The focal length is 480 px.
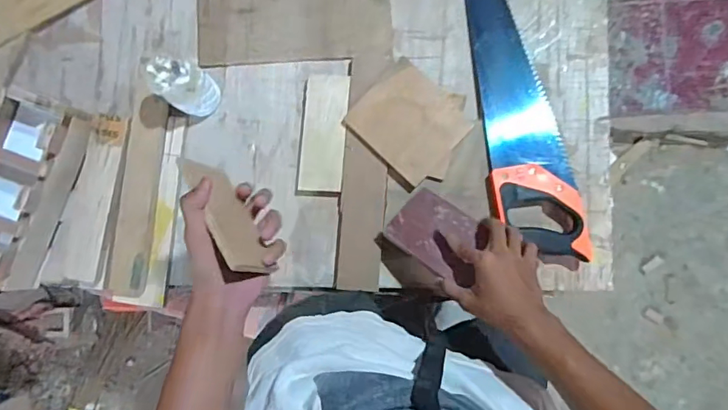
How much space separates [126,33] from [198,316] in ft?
1.722

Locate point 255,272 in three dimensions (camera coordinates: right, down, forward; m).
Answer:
(-0.104, 0.064, 0.459)

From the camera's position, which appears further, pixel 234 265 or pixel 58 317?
pixel 58 317

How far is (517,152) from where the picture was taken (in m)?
0.672

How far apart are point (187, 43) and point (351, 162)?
1.059 ft

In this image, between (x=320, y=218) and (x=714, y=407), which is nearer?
(x=320, y=218)

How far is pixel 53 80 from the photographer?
2.498 feet

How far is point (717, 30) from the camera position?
3.972ft

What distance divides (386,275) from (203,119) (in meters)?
0.364

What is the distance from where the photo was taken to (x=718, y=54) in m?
1.209

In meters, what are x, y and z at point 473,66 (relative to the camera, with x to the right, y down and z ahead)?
(0.161, -0.203, 0.698)

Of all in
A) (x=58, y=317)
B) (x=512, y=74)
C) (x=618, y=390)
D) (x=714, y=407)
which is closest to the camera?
(x=618, y=390)

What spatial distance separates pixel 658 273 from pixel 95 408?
1646 millimetres

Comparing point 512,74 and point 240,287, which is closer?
point 240,287

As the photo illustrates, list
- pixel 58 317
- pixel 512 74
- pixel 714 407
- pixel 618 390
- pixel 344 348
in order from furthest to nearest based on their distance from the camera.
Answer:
1. pixel 58 317
2. pixel 714 407
3. pixel 512 74
4. pixel 344 348
5. pixel 618 390

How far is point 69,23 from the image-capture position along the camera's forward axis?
0.755 m

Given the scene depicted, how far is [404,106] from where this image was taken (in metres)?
0.686

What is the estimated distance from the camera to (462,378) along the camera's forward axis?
49.9 centimetres

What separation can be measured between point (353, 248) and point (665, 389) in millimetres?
1119

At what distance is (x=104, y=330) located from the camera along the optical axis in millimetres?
1421

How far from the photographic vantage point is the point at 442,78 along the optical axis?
702 millimetres

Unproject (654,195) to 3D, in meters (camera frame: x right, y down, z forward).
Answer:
(0.800, -0.025, 1.313)

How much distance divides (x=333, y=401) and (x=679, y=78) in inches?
49.07
